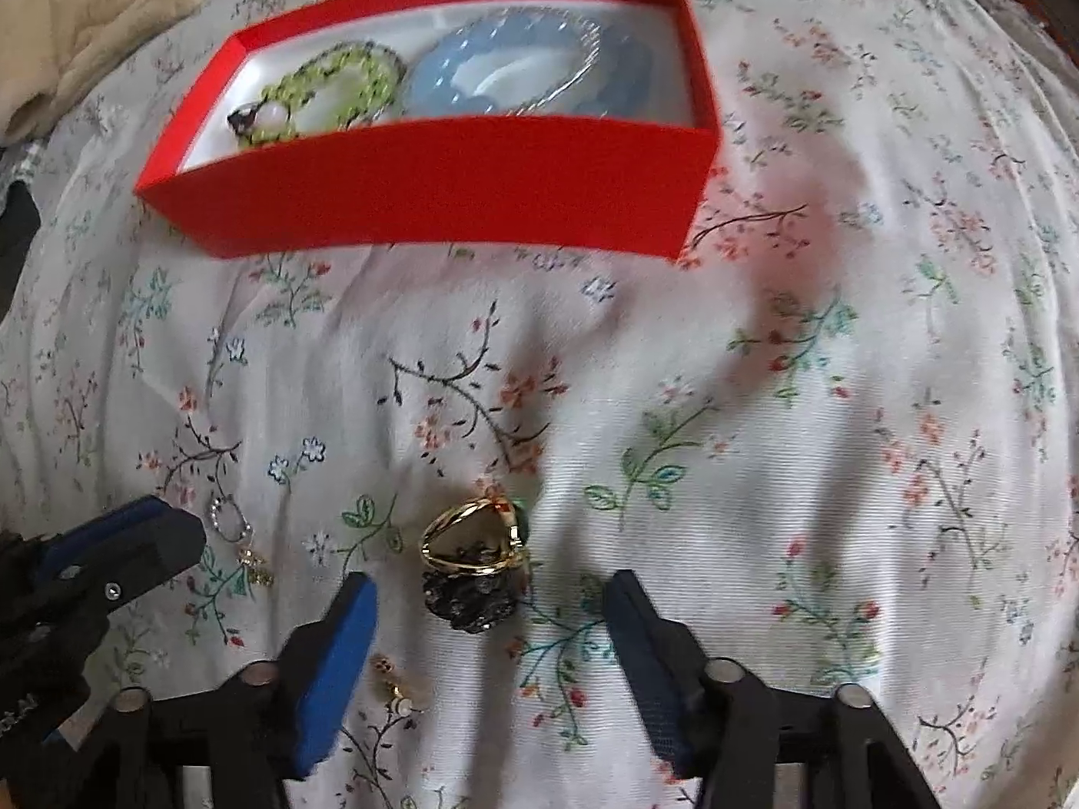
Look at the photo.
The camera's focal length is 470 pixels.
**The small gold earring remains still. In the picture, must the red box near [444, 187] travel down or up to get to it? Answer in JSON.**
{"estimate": "down"}

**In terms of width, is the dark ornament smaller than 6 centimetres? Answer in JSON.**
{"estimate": true}

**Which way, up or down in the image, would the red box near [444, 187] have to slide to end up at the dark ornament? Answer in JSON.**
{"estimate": "down"}

